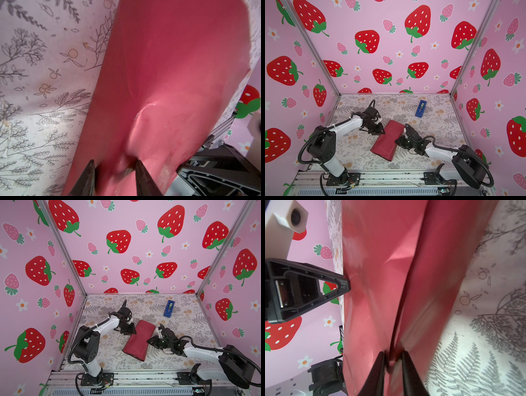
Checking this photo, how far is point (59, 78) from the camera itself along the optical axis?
0.102 m

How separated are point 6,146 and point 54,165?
58mm

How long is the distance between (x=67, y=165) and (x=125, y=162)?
0.352 ft

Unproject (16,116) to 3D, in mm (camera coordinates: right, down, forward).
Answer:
(-108, 16, 90)

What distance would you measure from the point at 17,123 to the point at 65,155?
6.6cm

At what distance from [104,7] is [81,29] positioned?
31mm

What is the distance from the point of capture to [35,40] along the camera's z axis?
3.28 inches

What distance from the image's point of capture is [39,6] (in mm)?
79

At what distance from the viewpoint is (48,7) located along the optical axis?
0.271ft

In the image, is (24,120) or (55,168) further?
(55,168)

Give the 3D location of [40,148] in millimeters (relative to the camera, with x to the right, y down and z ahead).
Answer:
(-103, 54, 111)

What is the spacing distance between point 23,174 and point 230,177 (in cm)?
24.8

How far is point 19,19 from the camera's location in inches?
2.93

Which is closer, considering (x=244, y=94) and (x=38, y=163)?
(x=38, y=163)

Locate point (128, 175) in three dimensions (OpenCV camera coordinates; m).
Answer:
(-0.002, 0.063, 0.093)

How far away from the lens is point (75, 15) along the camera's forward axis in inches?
3.75

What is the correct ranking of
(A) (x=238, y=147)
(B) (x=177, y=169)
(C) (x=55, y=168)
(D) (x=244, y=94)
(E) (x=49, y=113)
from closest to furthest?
1. (E) (x=49, y=113)
2. (C) (x=55, y=168)
3. (B) (x=177, y=169)
4. (D) (x=244, y=94)
5. (A) (x=238, y=147)

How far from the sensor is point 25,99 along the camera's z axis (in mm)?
90

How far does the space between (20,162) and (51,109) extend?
0.215 ft

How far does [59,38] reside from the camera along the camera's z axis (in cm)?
9.3

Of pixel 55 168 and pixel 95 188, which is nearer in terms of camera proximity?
pixel 95 188

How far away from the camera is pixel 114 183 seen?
0.084 m

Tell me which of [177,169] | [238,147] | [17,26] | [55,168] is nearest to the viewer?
[17,26]
